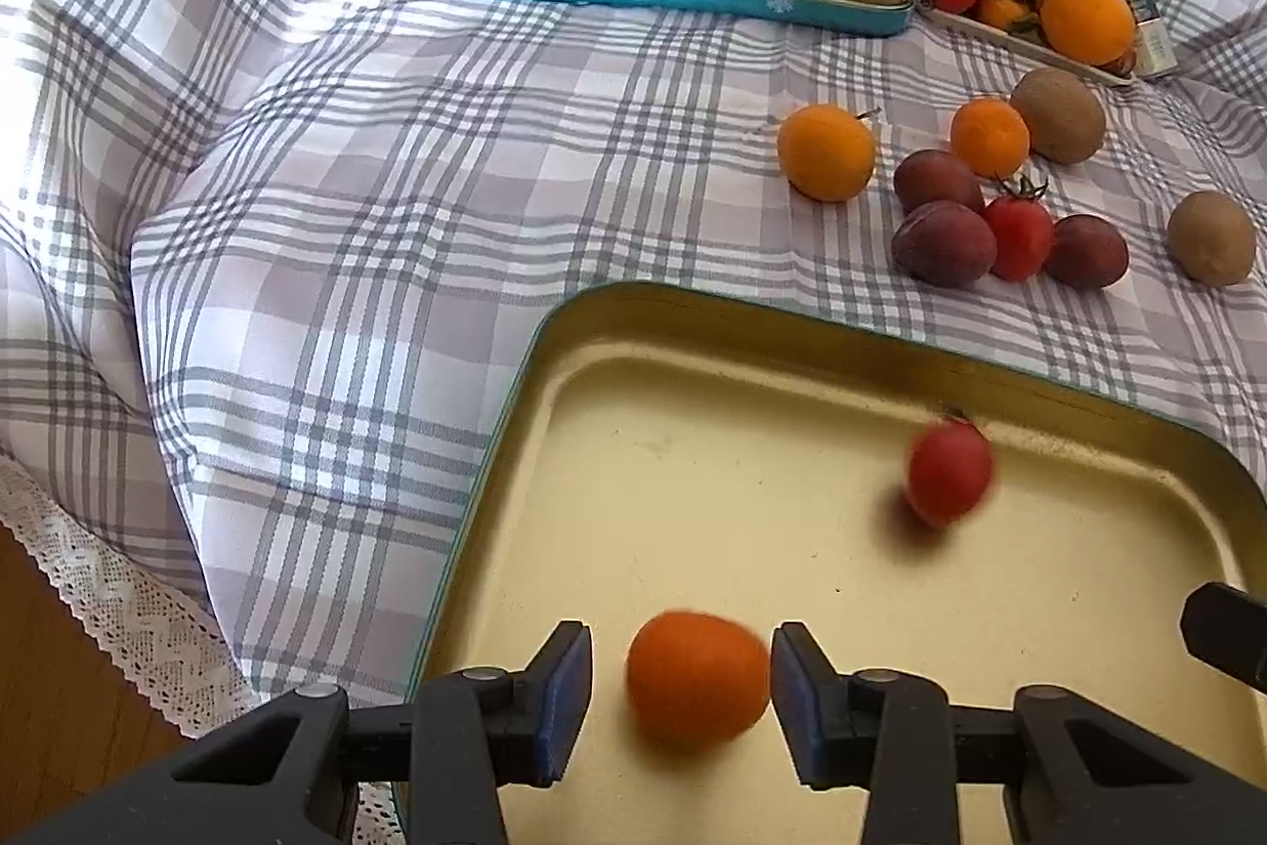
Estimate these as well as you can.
- If x-coordinates increased from the right edge toward the left edge, would the small orange seen at 699,688 have a lower x-coordinate than the red tomato seen at 949,471?
- no
- Would the red tomato seen at 949,471 be on the left or right hand side of a person looking over the camera's shoulder?
- right
- If this photo were flipped upside down, would the red tomato seen at 949,471 appear above the small orange seen at 699,688?
- no
